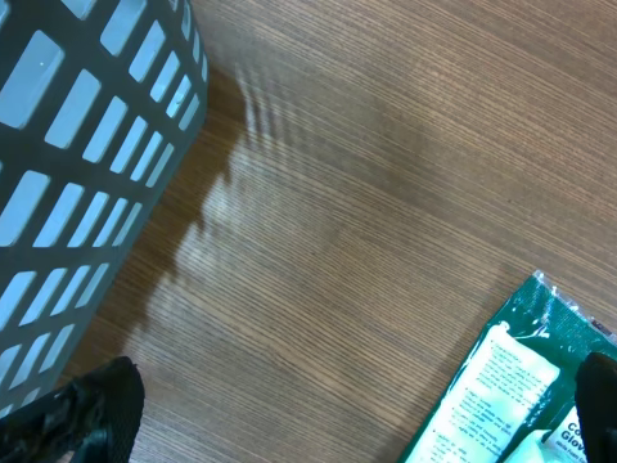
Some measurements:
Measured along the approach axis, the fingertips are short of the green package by 11.7 cm.
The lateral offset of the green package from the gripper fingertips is 9.3 cm to the right.
